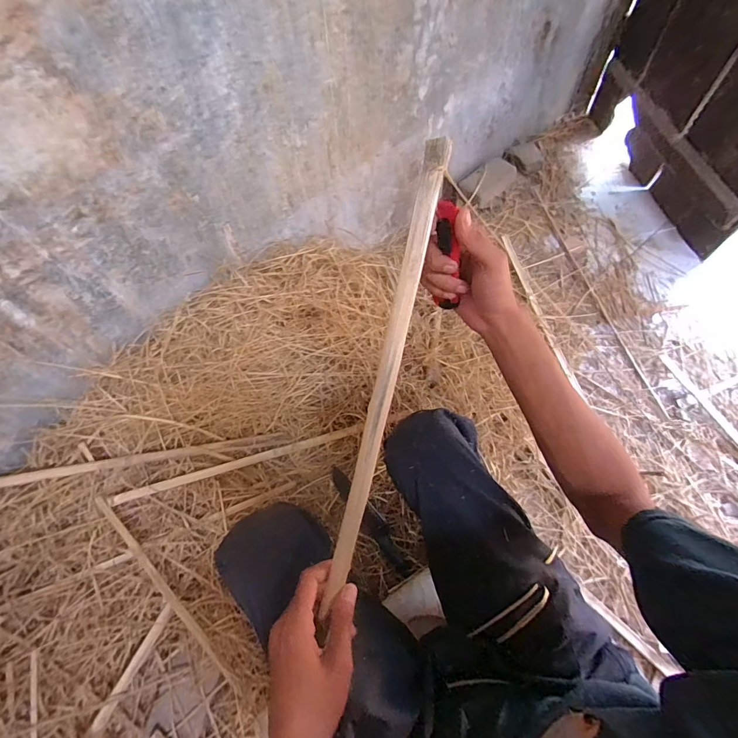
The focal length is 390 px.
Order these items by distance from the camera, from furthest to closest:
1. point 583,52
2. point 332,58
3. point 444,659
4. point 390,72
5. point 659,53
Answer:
point 583,52 > point 659,53 > point 390,72 > point 332,58 > point 444,659

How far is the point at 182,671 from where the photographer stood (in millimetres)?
759

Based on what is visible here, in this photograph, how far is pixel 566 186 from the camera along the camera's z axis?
4.514ft

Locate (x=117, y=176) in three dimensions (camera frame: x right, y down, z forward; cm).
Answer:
(-43.3, -33.2, 66.9)

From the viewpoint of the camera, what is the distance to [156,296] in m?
0.876

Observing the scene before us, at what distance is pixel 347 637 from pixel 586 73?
1.883 meters

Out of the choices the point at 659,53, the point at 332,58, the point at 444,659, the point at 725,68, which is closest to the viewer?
the point at 444,659

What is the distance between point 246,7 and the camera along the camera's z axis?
626 millimetres

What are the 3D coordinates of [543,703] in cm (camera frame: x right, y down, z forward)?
(19.7, 37.9, 44.0)

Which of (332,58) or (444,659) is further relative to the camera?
(332,58)

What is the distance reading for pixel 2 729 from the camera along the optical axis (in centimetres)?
69.6

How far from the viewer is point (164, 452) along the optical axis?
88.6cm

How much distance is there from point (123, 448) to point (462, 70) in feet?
4.140

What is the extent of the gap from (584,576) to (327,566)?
0.720 m

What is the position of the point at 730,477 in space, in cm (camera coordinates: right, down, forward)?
(84.0, 25.1, 90.4)

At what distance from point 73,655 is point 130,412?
49.7 cm

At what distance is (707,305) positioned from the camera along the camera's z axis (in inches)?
43.75

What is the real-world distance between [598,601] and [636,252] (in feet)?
3.357

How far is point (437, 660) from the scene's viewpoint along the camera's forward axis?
1.625 ft

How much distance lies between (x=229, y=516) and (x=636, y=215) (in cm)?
154.1

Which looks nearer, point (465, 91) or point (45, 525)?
point (45, 525)

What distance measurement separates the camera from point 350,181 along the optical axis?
3.341ft

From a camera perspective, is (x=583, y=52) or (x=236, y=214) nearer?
(x=236, y=214)
